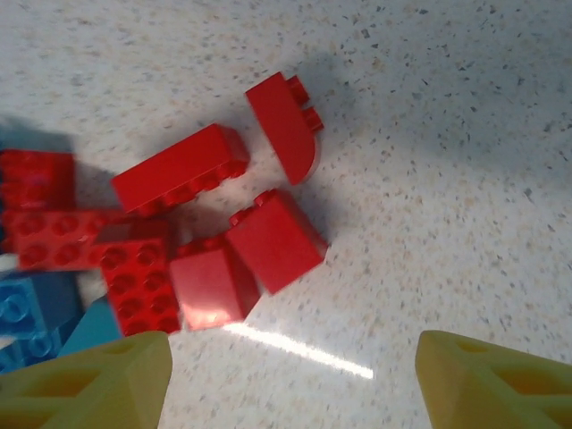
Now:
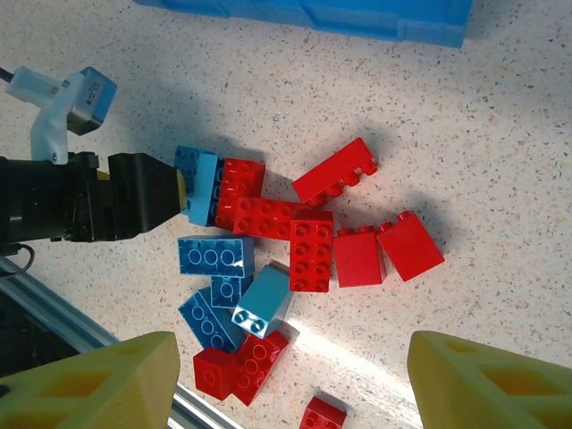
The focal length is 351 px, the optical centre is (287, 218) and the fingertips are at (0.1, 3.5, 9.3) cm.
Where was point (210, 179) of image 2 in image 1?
out of view
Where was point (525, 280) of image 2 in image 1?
[433, 284]
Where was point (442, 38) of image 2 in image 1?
out of view
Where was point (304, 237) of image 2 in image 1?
[118, 268]
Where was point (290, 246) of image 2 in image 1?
[106, 281]
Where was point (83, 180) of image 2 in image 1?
out of view
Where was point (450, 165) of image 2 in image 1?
[327, 135]
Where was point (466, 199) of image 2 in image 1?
[352, 182]
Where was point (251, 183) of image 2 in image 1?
[48, 185]
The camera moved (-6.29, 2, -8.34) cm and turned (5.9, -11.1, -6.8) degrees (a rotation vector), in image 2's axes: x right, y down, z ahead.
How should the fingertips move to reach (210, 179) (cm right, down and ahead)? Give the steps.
Same point in image 1: out of view, so can't triangulate
Estimated depth ≈ 30.5 cm
Right of the camera = (x − centre x) × depth ÷ focal length = (210 − 287) × 30.5 ÷ 351 = -6.7 cm
Down from the camera = (y − centre y) × depth ÷ focal length = (179 − 218) × 30.5 ÷ 351 = -3.4 cm
Offset = (right, down, depth) − fingertips = (-6.7, -3.4, 30.5) − (0.1, 3.5, 9.3) = (-6.8, -6.9, 21.2) cm
If I closed now, would that point be between the fingertips? no
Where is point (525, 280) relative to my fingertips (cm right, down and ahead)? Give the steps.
Same point in image 1: (433, 284)
Lens distortion: small
Without the rotation = (433, 284) rotated by (-5.9, 11.1, 6.8) degrees = (514, 356)
Disparity in y = 356 − 280 = 76 px
Pixels from centre = 356 − 218 = 138 px
Depth = (focal length × move down − pixels from centre × move ahead) ÷ disparity = (351 × 2 − 138 × (-8.34)) ÷ 76 = (702 − (-1150.92)) ÷ 76 = 1852.92 ÷ 76 = 24.4 cm
Right of the camera ≈ 16.8 cm
Down from the camera ≈ 4.4 cm
Offset = (right, down, depth) − fingertips = (16.8, 4.4, 24.4) − (0.1, 3.5, 9.3) = (16.7, 0.9, 15.1) cm
If I closed now, would that point be between the fingertips? no
